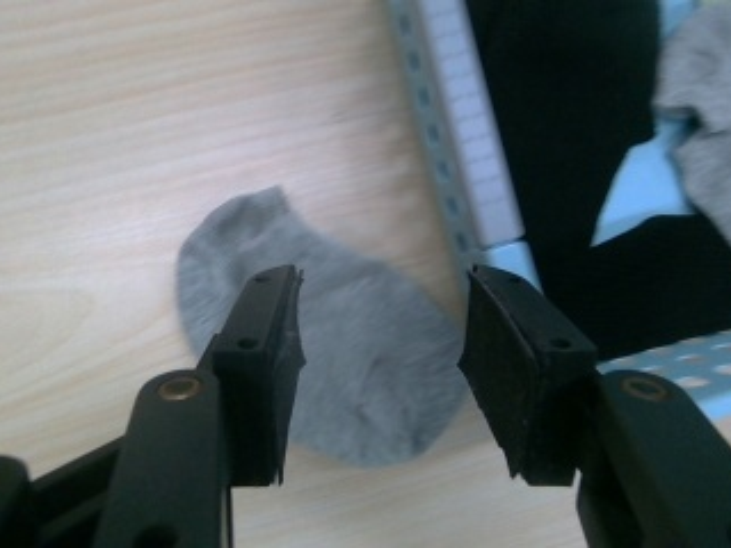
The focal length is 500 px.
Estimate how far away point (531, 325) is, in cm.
8.0
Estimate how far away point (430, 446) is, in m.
0.219
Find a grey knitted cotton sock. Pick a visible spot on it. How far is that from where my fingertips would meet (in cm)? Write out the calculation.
Where the fingertips would meet: pixel (378, 307), depth: about 11.4 cm
Grey knitted cotton sock: pixel (380, 382), depth: about 21.5 cm
Ahead = object depth - fingertip depth = 21.5 - 11.4 = 10.1 cm
Right of the fingertips: about 1.0 cm
Down from the fingertips: about 3.9 cm
Distance = sqrt(ahead^2 + right^2 + down^2) = sqrt(10.1^2 + 1.0^2 + 3.9^2) = 10.9 cm
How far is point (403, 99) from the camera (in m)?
0.218
